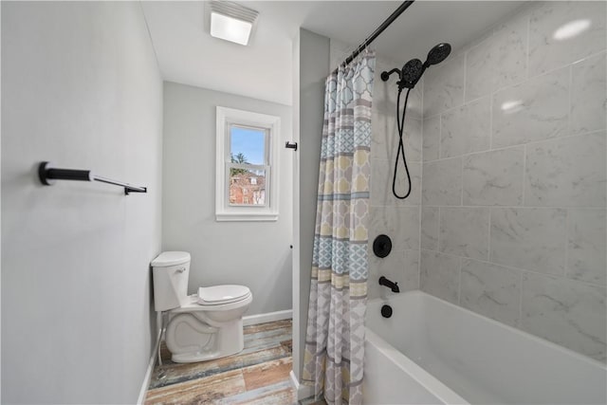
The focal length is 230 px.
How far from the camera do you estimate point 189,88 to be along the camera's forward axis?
212cm

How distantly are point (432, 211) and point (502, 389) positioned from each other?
1062mm

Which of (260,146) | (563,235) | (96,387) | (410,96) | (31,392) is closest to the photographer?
(31,392)

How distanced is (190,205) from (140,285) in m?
0.90

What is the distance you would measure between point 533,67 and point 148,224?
2.44 meters

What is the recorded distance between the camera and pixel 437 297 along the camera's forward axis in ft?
5.49

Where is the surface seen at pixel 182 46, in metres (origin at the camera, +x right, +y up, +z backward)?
(-0.86, 1.10, -1.61)

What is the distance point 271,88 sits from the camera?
2154mm

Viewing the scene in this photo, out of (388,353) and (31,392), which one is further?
(388,353)

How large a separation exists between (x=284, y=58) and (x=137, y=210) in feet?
4.77

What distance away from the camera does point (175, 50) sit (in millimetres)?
1652

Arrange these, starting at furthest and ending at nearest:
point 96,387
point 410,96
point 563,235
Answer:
point 410,96, point 563,235, point 96,387

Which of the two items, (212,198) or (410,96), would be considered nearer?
(410,96)

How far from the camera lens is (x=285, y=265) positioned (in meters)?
2.49

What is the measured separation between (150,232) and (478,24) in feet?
8.20

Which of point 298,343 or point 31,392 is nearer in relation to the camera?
point 31,392

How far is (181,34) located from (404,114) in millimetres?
1600

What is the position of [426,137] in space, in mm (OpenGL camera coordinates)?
(948, 505, -1754)

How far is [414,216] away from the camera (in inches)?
70.0

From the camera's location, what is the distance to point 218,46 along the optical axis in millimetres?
1599

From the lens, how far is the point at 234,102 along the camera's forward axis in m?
2.28

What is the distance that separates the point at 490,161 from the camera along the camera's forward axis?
1370 millimetres

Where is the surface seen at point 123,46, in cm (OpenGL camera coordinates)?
(-80, 70, -102)
